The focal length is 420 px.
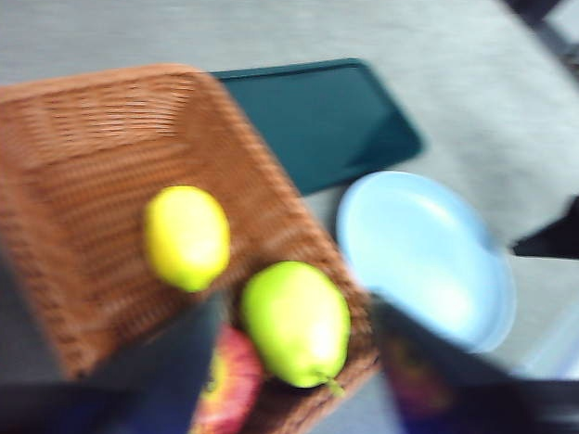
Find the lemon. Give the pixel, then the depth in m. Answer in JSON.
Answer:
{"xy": [186, 236], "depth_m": 0.291}

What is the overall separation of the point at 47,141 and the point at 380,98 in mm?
390

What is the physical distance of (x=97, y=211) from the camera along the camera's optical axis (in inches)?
12.99

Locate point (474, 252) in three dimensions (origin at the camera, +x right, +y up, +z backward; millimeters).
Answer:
(214, -41, -485)

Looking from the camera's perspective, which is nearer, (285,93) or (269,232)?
(269,232)

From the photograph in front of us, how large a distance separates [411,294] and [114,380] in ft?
1.279

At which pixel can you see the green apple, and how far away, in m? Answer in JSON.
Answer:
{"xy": [297, 322], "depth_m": 0.270}

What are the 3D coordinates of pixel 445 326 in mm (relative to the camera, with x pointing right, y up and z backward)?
(155, -109, -417)

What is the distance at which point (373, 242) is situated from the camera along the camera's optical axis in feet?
1.423

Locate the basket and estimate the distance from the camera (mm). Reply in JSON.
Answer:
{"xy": [77, 132], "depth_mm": 339}

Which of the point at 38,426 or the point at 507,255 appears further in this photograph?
the point at 507,255

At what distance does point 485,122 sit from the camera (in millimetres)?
631

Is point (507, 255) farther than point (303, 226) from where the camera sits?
Yes

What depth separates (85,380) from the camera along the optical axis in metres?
0.062

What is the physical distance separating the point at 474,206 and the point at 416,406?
0.512 meters

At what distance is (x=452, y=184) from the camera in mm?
530

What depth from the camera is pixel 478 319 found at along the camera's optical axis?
1.438 ft

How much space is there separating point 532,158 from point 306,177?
0.404 metres

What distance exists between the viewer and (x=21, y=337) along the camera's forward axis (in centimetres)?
28.0

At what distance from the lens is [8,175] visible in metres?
0.287

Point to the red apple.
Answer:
(229, 387)
